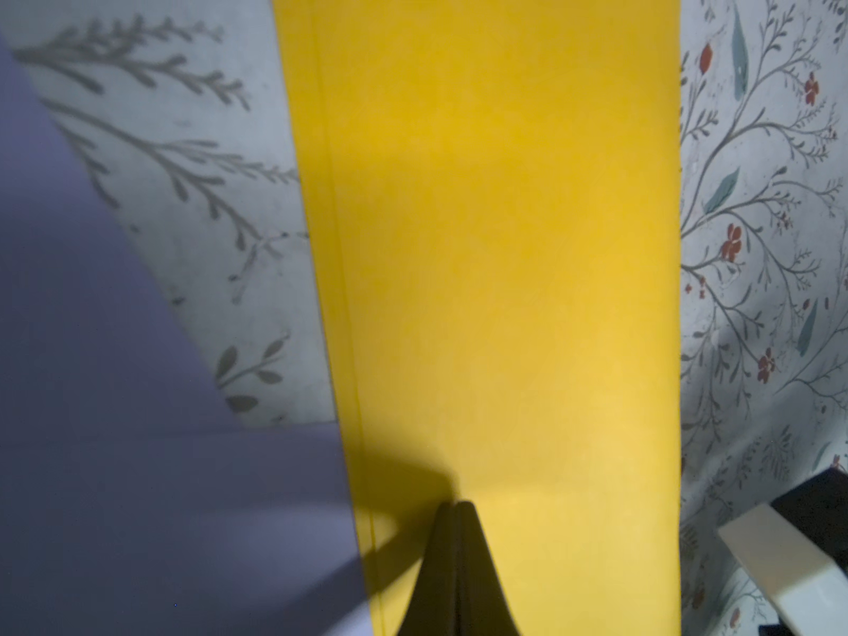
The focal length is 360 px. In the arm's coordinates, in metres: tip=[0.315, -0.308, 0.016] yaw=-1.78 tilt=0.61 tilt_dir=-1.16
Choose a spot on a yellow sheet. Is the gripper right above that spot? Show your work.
Yellow sheet: pixel (486, 138)
Spot straight below the gripper: (447, 512)
Offset right in the image ≈ 0.008 m
Offset up in the image ≈ 0.090 m
Image right, in the arm's axes = (cos(yaw), sin(yaw)) = (cos(-1.78), sin(-1.78)) = (-0.208, -0.978)
Image up, in the arm's axes = (-sin(yaw), cos(yaw)) = (0.978, -0.208)
Move = offset right * image right + offset up * image up = 0.008 * (-0.208, -0.978) + 0.090 * (0.978, -0.208) = (0.086, -0.027) m
New position = tip + move = (0.315, -0.308) + (0.086, -0.027) = (0.401, -0.335) m
Distance to move = sqrt(0.086^2 + (-0.027)^2) = 0.090 m
Lined up (within 0.02 m)? 0.090 >= 0.02, so no
